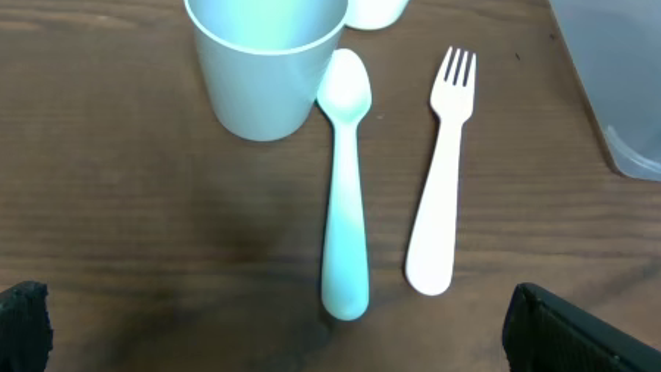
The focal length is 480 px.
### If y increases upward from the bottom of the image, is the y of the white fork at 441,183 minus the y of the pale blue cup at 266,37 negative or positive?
negative

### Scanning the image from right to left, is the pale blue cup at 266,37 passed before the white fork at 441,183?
no

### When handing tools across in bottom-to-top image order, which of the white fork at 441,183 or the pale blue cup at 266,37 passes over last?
the pale blue cup

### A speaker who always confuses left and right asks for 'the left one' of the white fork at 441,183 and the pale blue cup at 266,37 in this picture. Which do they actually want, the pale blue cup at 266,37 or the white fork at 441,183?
the white fork

